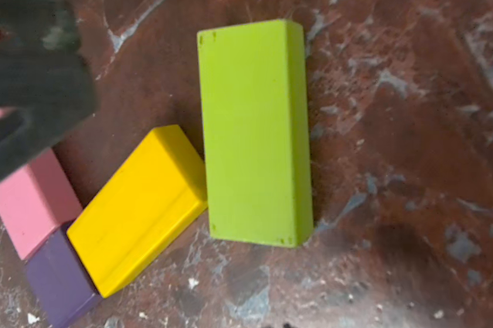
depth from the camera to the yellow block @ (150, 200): 13.6 cm
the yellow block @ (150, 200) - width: 3.1 cm
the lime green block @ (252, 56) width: 3.3 cm
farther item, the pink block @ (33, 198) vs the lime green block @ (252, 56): the pink block
